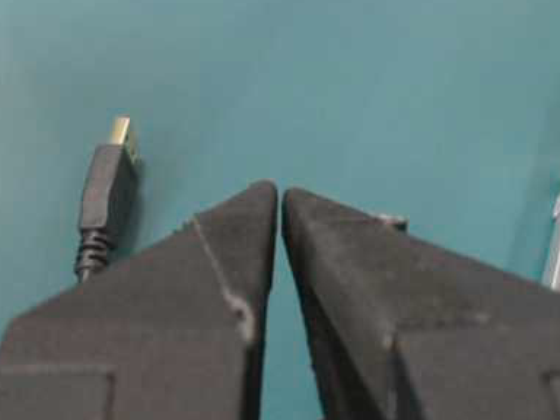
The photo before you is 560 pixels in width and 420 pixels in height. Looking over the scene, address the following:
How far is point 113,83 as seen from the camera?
0.953ft

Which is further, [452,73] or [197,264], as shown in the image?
[452,73]

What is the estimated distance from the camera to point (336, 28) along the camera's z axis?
332mm

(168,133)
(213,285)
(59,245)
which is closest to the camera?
(213,285)

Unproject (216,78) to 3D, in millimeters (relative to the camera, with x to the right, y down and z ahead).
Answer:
(-20, -42, 303)

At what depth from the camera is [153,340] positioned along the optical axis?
73 mm

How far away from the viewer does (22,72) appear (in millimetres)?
284

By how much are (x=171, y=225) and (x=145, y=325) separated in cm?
19.1

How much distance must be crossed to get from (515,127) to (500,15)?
0.191ft

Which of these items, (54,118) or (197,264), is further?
(54,118)

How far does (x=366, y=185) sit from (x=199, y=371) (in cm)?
22.7

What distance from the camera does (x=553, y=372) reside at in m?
0.072

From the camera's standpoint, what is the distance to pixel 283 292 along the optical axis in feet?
0.860

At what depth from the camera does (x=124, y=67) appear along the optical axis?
0.969 feet

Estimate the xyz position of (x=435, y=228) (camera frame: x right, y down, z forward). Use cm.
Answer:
(4.7, 0.5, 29.1)

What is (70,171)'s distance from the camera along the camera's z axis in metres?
0.267

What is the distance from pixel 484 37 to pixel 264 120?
10.2 cm

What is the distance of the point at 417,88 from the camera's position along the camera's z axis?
325 millimetres

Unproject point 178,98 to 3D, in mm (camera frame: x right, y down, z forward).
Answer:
(-32, -35, 294)

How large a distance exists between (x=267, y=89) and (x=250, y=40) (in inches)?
0.87

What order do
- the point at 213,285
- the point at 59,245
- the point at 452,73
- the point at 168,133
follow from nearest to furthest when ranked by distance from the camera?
the point at 213,285 → the point at 59,245 → the point at 168,133 → the point at 452,73

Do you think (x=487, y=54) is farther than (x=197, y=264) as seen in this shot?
Yes
